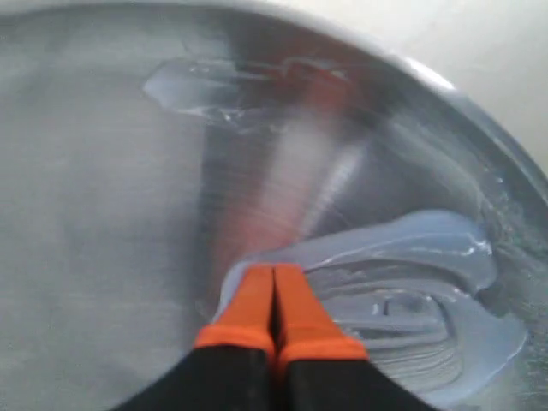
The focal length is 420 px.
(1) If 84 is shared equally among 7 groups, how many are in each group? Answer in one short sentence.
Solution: Each group gets 12.
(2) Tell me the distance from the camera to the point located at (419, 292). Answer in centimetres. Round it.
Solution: 13
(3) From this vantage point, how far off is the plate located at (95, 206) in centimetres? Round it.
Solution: 11
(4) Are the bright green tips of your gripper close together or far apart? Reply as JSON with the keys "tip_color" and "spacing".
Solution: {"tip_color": "orange, not green", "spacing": "close together"}
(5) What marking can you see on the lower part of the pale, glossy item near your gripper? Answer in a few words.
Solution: Fine parallel ridges or lines
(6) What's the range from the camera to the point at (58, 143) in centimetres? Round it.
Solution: 11
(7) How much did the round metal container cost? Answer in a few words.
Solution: Can't tell from the photo
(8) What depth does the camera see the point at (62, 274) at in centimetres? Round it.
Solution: 12
